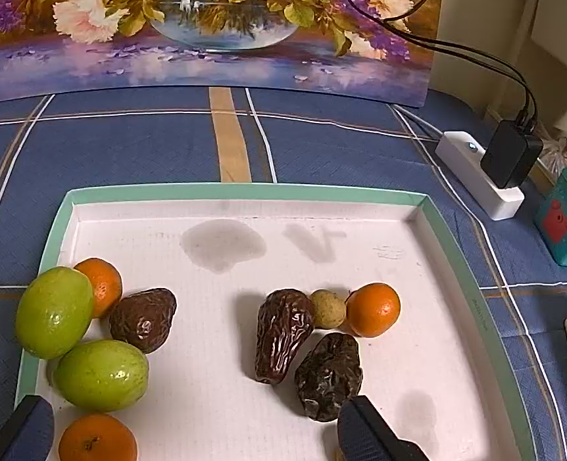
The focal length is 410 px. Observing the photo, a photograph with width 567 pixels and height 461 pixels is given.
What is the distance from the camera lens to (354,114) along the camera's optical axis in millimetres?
471

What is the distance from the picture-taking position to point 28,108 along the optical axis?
0.38 metres

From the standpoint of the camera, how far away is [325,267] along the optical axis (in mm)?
290

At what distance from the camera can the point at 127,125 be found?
37.3 cm

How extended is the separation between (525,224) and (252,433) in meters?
0.37

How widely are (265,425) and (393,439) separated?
5.26 inches

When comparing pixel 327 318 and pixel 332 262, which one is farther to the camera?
pixel 332 262

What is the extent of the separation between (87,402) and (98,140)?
26.5 centimetres

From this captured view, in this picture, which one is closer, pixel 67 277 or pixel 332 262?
pixel 67 277

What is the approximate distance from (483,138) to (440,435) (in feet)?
1.49

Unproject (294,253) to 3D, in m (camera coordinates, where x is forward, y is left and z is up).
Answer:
(0.293, -0.008, -0.016)

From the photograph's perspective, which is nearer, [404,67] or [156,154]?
[156,154]

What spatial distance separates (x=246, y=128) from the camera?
395 mm

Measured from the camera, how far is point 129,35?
1.330 feet

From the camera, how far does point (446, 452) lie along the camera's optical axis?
0.682 ft

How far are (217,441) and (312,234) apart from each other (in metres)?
0.17

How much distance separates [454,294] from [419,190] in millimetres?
130

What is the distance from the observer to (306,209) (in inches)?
12.54

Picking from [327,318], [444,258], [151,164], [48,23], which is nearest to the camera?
[327,318]

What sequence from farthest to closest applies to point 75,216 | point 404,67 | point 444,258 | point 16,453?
1. point 404,67
2. point 444,258
3. point 75,216
4. point 16,453

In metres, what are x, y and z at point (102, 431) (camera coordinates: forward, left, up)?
(0.152, 0.080, -0.090)

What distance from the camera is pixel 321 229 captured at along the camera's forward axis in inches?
12.46

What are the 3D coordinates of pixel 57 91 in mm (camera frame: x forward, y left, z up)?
(414, 261, 181)
